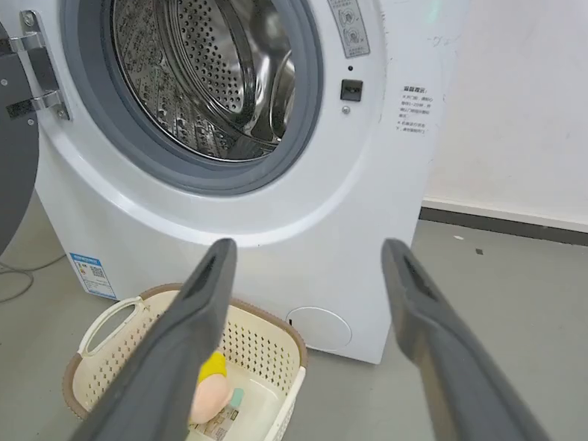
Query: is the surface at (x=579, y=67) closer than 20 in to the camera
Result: No.
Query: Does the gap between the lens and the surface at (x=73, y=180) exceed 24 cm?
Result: Yes.
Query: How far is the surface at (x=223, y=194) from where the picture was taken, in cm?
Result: 53.4 cm from the camera.
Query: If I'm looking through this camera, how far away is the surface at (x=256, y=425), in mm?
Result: 571 mm, roughly.
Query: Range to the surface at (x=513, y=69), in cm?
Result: I'd estimate 76.5 cm.
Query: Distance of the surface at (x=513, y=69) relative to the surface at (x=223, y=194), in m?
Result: Somewhere around 0.676 m.
